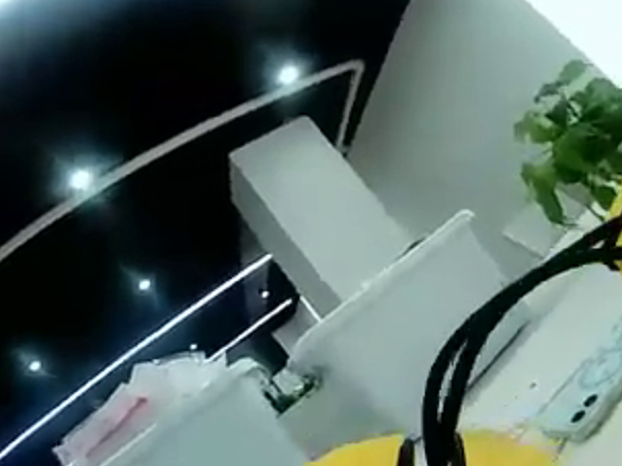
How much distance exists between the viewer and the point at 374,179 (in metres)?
4.594

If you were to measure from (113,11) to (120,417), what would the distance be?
214.7 centimetres

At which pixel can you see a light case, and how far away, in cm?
(594, 380), 29.5 cm

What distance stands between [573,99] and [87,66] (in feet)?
8.020

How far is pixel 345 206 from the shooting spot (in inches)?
126.15

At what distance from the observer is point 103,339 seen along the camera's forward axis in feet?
15.414

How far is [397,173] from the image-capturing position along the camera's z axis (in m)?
4.192

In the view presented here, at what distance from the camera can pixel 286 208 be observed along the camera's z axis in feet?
10.269

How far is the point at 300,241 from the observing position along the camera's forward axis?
3.031 meters

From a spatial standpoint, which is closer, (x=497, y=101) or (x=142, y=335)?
(x=497, y=101)

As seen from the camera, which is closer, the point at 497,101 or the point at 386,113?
the point at 497,101

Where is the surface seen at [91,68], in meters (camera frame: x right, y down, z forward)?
(-1.354, -0.907, 2.186)

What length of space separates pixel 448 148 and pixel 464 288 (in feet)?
9.678

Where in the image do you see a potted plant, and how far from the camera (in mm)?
[594, 124], 654 mm

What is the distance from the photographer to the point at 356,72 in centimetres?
367.0

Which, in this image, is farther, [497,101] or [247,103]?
[247,103]

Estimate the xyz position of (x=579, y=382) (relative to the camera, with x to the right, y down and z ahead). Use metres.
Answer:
(0.230, 0.139, 0.314)

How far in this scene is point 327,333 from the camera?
63.8 cm

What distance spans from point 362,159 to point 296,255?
6.091 feet
